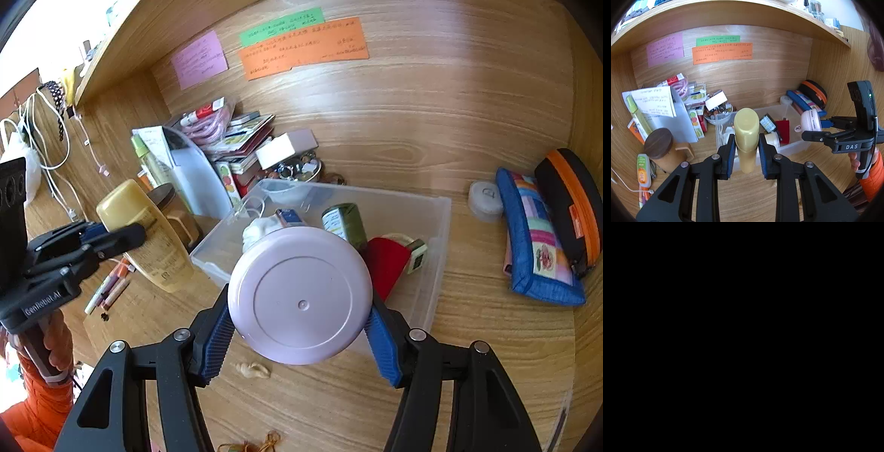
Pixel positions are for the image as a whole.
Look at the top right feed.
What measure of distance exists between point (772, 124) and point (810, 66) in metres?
0.391

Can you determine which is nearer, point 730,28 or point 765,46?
point 730,28

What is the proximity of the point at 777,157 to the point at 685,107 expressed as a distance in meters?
0.248

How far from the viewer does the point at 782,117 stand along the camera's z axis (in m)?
0.393

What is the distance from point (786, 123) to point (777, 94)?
0.208 meters

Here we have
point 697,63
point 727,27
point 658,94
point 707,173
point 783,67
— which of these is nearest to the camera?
point 707,173

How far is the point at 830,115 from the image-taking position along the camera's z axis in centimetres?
37.4

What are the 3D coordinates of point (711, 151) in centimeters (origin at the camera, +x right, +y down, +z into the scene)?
(-10.7, 12.2, 28.4)

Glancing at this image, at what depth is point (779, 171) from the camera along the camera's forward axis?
65 mm

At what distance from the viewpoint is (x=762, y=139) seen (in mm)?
105

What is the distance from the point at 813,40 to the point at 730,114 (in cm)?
51.7

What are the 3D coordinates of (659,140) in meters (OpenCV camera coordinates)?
(-0.194, 0.066, 0.164)

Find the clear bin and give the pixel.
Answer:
(792, 145)

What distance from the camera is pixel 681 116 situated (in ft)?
0.808

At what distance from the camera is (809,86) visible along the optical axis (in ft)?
1.334

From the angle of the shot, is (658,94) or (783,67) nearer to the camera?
(658,94)

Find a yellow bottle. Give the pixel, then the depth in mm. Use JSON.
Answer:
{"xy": [746, 129], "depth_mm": 98}

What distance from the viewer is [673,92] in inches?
7.34

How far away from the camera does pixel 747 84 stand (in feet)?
1.332

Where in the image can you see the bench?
(793, 162)
